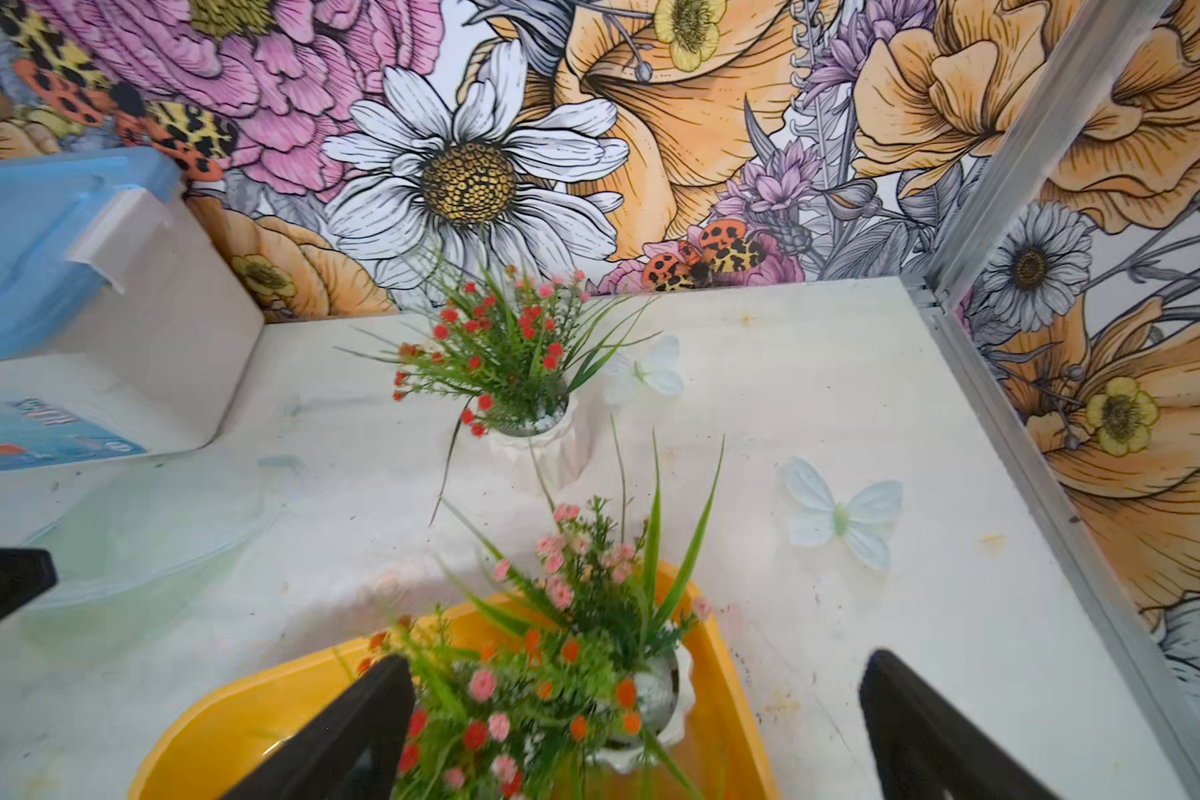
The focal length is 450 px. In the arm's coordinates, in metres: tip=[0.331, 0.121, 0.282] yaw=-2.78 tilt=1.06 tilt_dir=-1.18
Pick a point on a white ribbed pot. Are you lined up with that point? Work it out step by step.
White ribbed pot: at (559, 446)
Spot straight below the gripper: (651, 720)
Error right in the picture ~ -0.076 m
Error up in the picture ~ 0.182 m
Picture right, in the arm's axes = (cos(yaw), sin(yaw)) = (cos(-2.78), sin(-2.78)) = (-0.935, -0.354)
Picture up, in the arm's axes = (-sin(yaw), cos(yaw)) = (0.354, -0.935)
Move = error right * picture right + error up * picture up = -0.076 * (-0.935, -0.354) + 0.182 * (0.354, -0.935) = (0.135, -0.143) m
Target = tip + move = (0.331, 0.121) + (0.135, -0.143) = (0.466, -0.022) m
Distance to move = sqrt(0.135**2 + (-0.143)**2) = 0.197 m
Lined up (within 0.02 m)? 0.197 >= 0.02, so no
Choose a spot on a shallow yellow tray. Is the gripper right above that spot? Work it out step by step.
Shallow yellow tray: at (221, 740)
Spot straight below the gripper: (651, 720)
Error right in the picture ~ -0.289 m
Error up in the picture ~ -0.012 m
Picture right, in the arm's axes = (cos(yaw), sin(yaw)) = (cos(-2.78), sin(-2.78)) = (-0.935, -0.354)
Picture up, in the arm's axes = (-sin(yaw), cos(yaw)) = (0.354, -0.935)
Move = error right * picture right + error up * picture up = -0.289 * (-0.935, -0.354) + (-0.012) * (0.354, -0.935) = (0.266, 0.114) m
Target = tip + move = (0.331, 0.121) + (0.266, 0.114) = (0.597, 0.235) m
Distance to move = sqrt(0.266**2 + 0.114**2) = 0.289 m
Lined up (within 0.02 m)? 0.289 >= 0.02, so no
